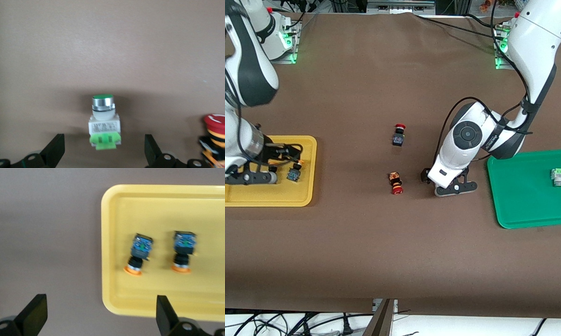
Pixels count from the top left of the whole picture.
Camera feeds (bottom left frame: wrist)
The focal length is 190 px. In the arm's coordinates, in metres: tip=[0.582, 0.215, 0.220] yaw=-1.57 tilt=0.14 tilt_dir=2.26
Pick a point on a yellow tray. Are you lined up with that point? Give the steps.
Yellow tray: pixel (120, 202)
Where the gripper would land: (122, 238)
Offset right in the picture ≈ -0.003 m
Offset up in the picture ≈ 0.073 m
Picture right, in the arm's axes = (cos(yaw), sin(yaw)) = (cos(-1.57), sin(-1.57)) = (0.001, -1.000)
Picture up, in the arm's axes = (-sin(yaw), cos(yaw)) = (1.000, 0.001)
Move = offset right · picture right + offset up · picture up = -0.003 · (0.001, -1.000) + 0.073 · (1.000, 0.001) = (0.073, 0.003) m
Target = tip + move = (0.582, 0.215) + (0.073, 0.003) = (0.655, 0.218) m
Length of the move = √(0.073² + 0.003²) = 0.073 m
Lined up (within 0.02 m)? 0.073 ≥ 0.02, so no
